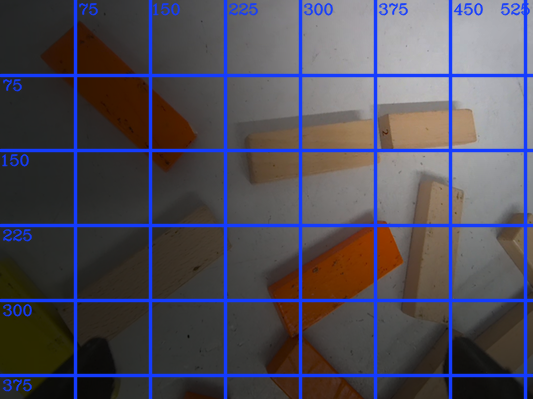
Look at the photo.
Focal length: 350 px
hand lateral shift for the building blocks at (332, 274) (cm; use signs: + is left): -4
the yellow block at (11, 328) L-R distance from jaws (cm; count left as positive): +13
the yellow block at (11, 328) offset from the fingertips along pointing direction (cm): 5
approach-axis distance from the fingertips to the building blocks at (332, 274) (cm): 10
